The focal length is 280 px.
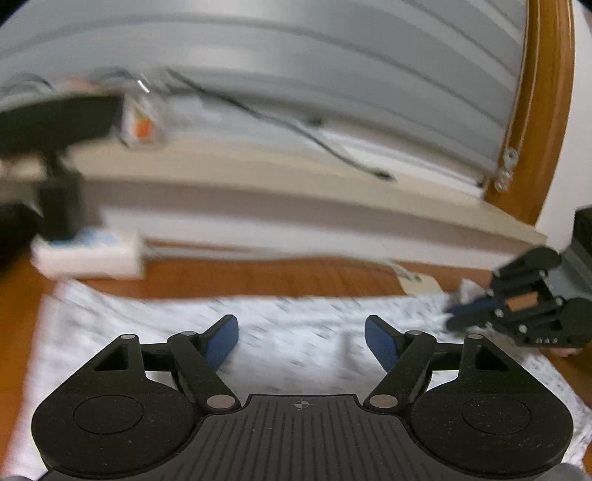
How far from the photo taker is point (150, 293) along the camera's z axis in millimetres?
219

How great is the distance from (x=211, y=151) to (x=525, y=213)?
0.53 m

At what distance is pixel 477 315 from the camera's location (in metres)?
0.20

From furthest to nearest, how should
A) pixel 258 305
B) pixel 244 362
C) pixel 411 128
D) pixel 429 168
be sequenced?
1. pixel 429 168
2. pixel 411 128
3. pixel 258 305
4. pixel 244 362

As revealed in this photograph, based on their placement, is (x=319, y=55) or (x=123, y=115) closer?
(x=123, y=115)

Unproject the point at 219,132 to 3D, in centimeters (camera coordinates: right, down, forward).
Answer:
(-9.8, -13.8, 29.2)

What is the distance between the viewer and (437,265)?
40.5 cm

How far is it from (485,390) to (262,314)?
0.17m

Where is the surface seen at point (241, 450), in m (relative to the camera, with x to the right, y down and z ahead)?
(-0.013, 0.041, 0.046)

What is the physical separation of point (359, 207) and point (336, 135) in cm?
11.7

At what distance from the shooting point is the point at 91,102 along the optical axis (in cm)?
19.5

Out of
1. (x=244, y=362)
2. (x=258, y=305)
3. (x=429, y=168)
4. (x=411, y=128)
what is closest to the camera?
(x=244, y=362)

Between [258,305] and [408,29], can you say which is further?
[408,29]

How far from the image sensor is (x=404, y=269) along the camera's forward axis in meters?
0.35

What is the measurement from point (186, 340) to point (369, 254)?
0.31m

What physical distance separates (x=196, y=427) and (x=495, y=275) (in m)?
0.27

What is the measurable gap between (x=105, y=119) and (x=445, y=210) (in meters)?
0.43

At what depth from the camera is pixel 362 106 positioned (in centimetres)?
33.6

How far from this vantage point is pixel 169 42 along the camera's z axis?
0.791 ft

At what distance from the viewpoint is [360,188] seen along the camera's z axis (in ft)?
0.90

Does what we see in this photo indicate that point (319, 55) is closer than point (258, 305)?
No

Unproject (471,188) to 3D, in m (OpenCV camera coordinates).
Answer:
(0.329, -0.123, 0.467)

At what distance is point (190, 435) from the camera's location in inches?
1.92
